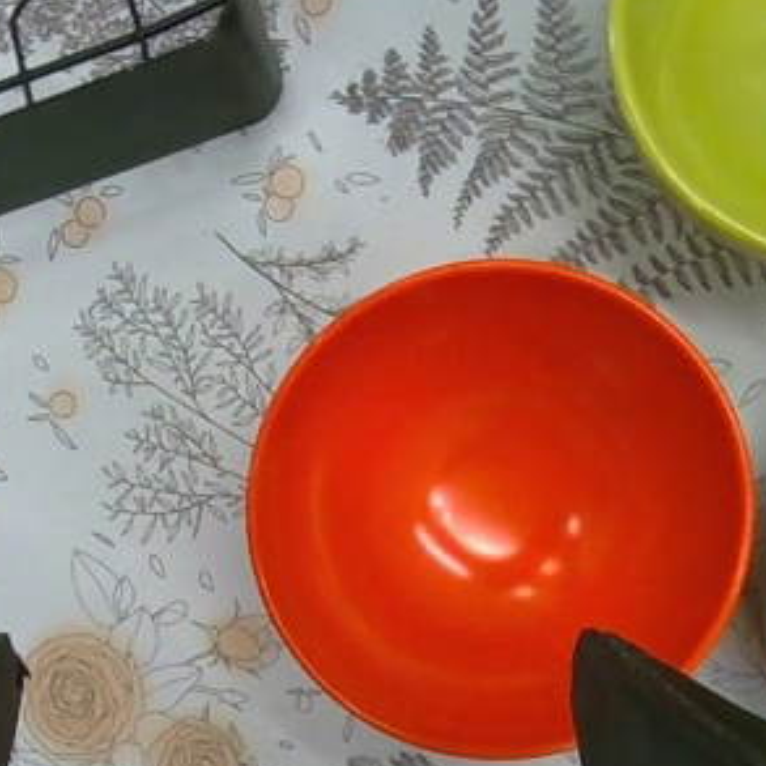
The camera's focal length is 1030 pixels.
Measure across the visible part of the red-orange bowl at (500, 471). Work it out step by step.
True size ≈ 11.2 cm
Opposite edges: (284, 640), (709, 368)
Apparent size = sqrt((709 - 284)^2 + (640 - 368)^2) = 505 px
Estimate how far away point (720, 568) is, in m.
0.225
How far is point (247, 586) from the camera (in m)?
0.300
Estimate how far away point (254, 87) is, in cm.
25.9
